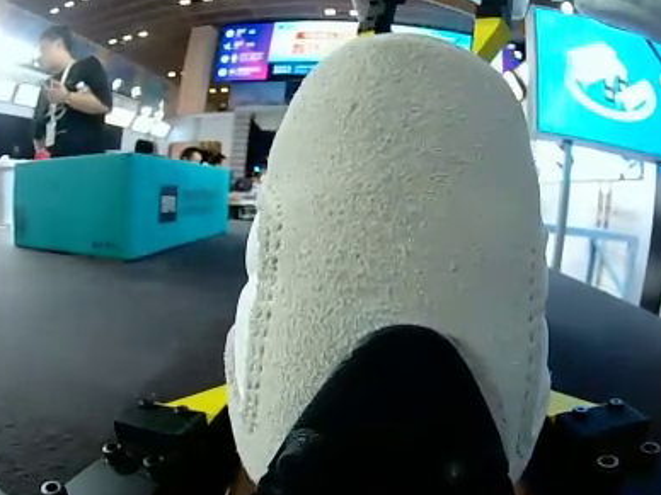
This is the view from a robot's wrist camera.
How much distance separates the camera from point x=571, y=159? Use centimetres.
131.7 cm
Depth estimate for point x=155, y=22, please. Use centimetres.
594.7 cm
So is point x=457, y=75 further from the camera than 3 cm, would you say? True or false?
True
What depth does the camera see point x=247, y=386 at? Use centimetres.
6.4 cm
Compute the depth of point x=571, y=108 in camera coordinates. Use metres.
1.206 m
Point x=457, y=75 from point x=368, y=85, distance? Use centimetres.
1.6 cm
